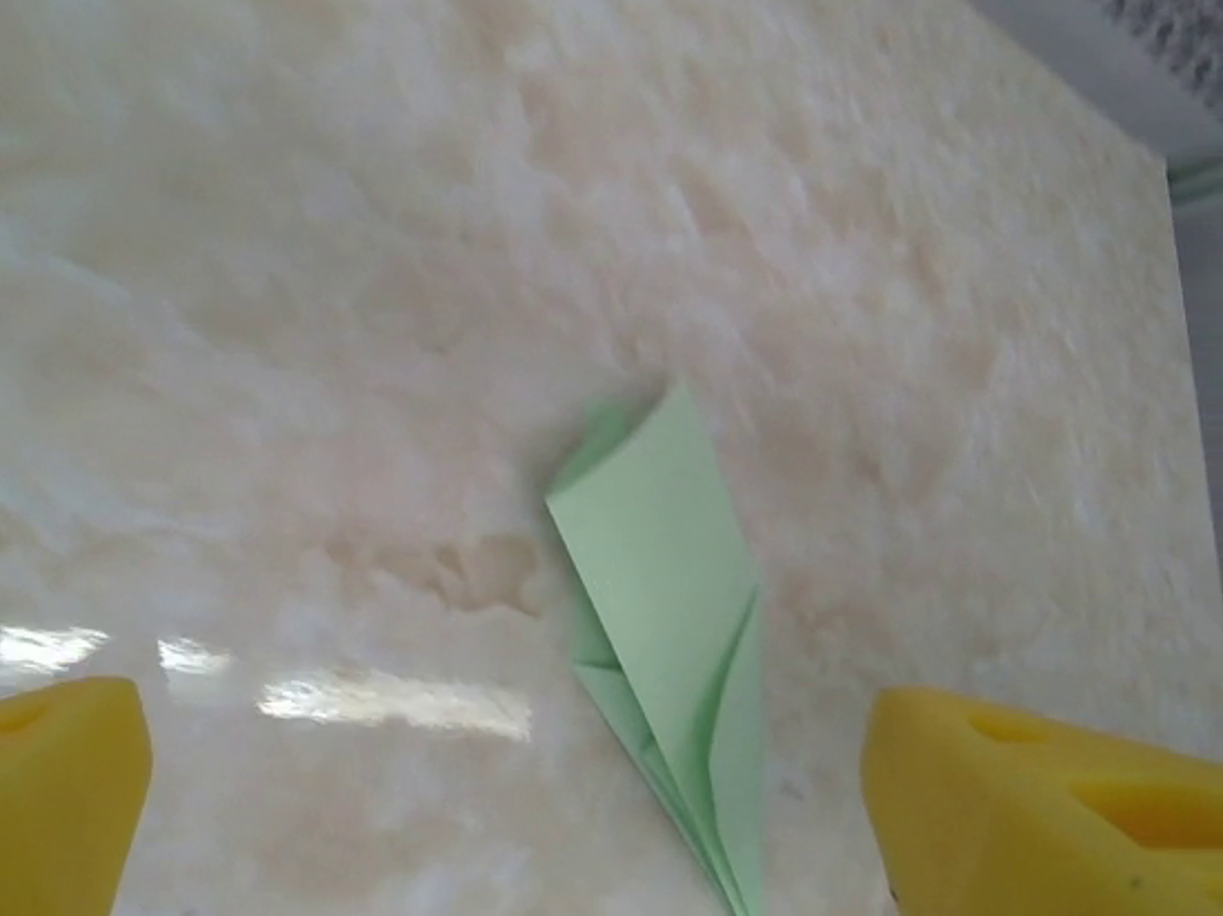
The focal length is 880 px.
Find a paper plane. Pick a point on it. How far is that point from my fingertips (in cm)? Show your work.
Where the fingertips would meet: at (506, 724), depth ≈ 9.4 cm
Paper plane: at (674, 610), depth ≈ 32.6 cm
Forward = object depth − fingertip depth = 32.6 − 9.4 = 23.2 cm
Right of the fingertips ≈ 6.4 cm
Down from the fingertips ≈ 4.2 cm
Straight-line distance = √(forward² + right² + down²) = √(23.2² + 6.4² + 4.2²) = 24.4 cm
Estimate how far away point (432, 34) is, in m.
0.321
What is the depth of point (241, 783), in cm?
23.5
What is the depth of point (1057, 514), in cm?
49.3
